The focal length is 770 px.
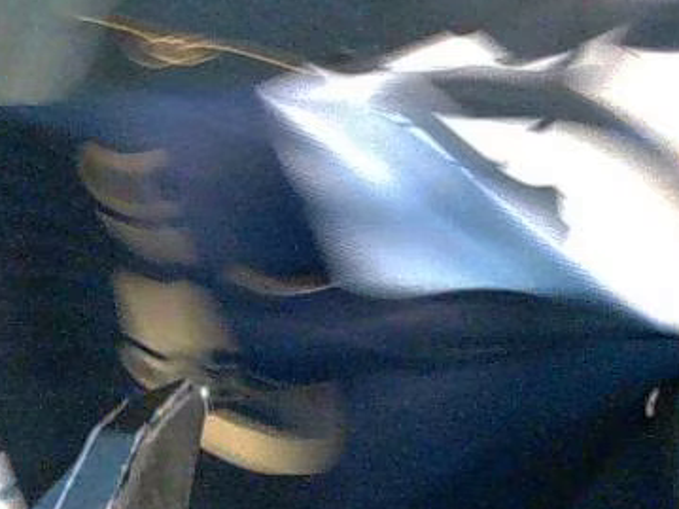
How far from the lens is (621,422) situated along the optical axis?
0.106 metres

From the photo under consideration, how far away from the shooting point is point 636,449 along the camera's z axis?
0.349 feet

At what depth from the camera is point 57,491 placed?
0.271 ft

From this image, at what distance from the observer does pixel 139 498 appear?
8.4cm

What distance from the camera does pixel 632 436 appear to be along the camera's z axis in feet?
0.349

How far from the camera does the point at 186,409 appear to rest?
0.337 ft
